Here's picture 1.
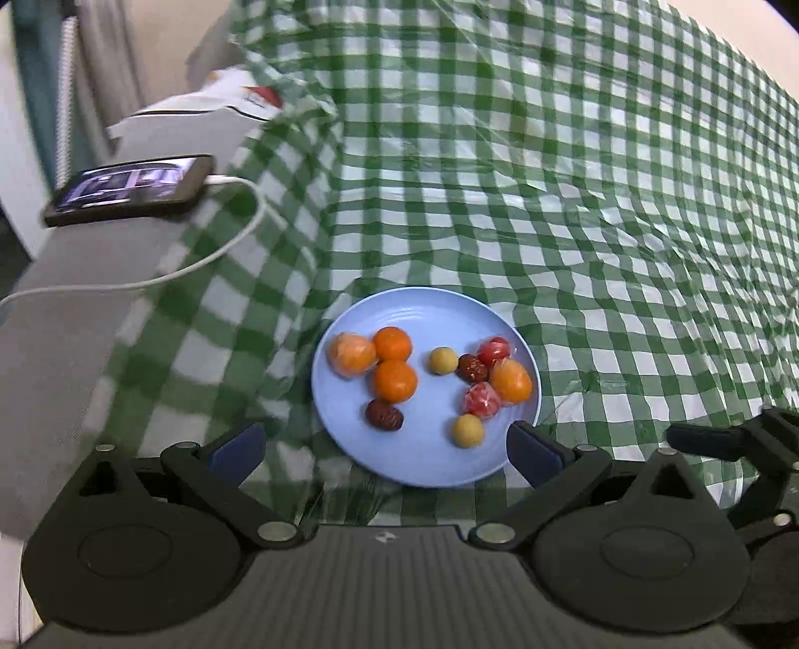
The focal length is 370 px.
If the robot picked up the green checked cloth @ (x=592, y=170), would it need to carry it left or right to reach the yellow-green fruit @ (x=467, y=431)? left
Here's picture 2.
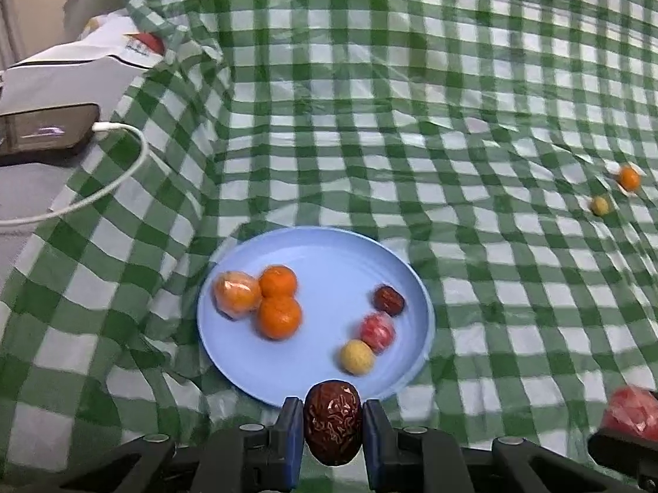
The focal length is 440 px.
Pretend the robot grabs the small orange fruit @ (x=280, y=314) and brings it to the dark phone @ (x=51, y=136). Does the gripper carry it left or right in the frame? left
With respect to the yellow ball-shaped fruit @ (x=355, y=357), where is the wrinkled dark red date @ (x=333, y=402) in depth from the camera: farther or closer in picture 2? closer
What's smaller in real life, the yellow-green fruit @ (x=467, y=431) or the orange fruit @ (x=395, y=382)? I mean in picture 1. yellow-green fruit
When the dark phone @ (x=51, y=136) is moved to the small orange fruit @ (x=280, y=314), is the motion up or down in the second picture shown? down
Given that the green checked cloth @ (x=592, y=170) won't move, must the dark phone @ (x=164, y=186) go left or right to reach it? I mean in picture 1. right
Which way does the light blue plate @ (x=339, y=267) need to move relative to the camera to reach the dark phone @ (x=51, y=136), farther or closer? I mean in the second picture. closer
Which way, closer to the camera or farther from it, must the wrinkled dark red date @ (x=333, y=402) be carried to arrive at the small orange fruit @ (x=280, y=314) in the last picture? farther
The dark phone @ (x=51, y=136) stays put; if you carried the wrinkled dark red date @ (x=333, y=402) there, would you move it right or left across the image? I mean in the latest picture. left
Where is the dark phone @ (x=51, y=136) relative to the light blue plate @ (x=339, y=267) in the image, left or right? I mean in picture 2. left
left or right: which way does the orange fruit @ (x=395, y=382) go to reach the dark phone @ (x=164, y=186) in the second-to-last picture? left
